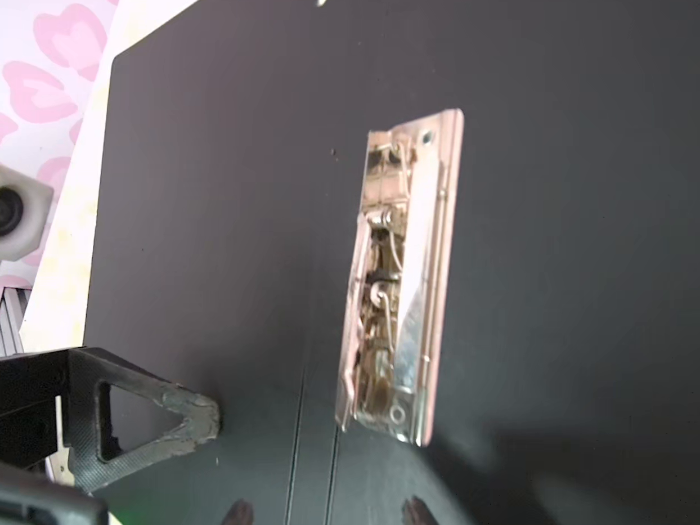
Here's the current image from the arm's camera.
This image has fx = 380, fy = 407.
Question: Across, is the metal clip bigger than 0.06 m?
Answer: no

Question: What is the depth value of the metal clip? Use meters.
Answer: Roughly 0.127 m.

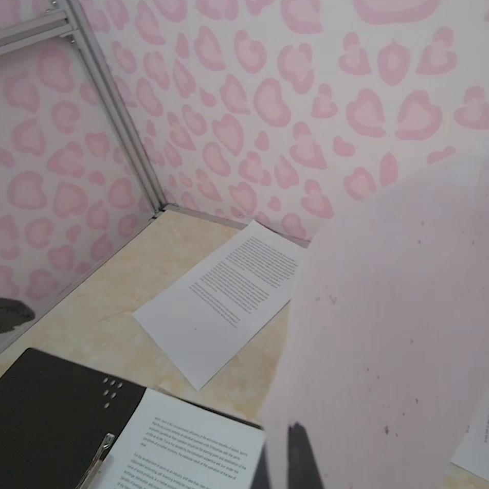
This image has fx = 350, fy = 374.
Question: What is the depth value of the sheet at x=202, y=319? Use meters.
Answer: Roughly 0.579 m.

